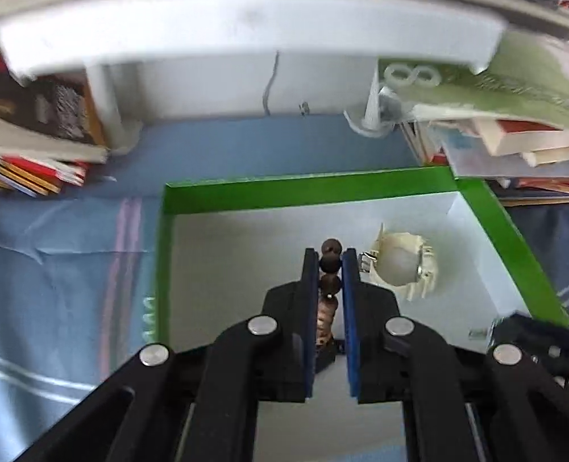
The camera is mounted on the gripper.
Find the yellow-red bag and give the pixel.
not visible

Give the pixel coordinates of the green box.
(305, 189)

For the log: distance between point (125, 213) and point (303, 291)? Give it in cm. Roughly is fine. Write numbers in words.
twenty-eight centimetres

Locate a white shelf with one point.
(237, 20)

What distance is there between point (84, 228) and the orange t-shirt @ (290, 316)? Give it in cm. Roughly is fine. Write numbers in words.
no orange t-shirt visible

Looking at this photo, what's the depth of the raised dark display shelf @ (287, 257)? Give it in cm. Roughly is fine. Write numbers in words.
not visible

